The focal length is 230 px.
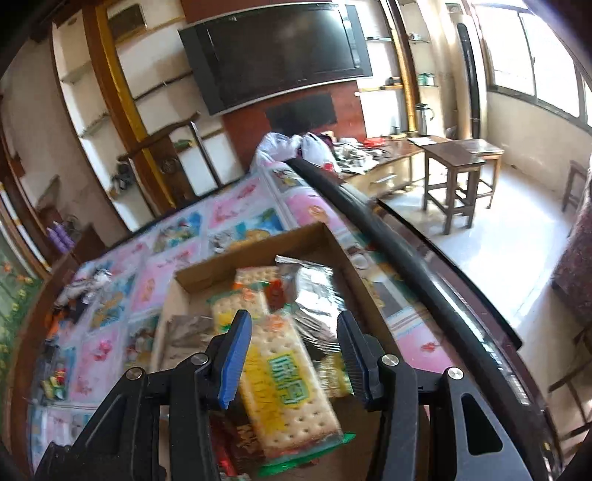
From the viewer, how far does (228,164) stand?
149.1 cm

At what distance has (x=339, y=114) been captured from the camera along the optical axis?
156.7 cm

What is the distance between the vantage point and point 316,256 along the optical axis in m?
0.267

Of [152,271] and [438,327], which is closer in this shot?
[438,327]

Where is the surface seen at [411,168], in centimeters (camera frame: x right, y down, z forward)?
(90.4, -57.6, 157.2)

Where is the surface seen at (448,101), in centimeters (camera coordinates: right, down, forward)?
(159.3, -149.2, 167.0)

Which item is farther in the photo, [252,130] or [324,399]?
[252,130]

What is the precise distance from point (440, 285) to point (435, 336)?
0.056m

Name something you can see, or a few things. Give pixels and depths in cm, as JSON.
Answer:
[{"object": "larger silver packet", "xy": [315, 297], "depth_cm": 17.6}]

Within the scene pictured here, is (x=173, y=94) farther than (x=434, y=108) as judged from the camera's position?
No

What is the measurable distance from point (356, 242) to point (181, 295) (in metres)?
0.231

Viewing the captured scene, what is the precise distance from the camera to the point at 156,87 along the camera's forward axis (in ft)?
3.282

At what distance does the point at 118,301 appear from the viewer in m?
0.318

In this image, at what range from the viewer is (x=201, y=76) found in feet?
3.303

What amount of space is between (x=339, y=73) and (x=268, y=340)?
1743 millimetres

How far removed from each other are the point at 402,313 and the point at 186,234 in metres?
0.406

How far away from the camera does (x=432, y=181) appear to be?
1.459 meters

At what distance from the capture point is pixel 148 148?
86.3 centimetres
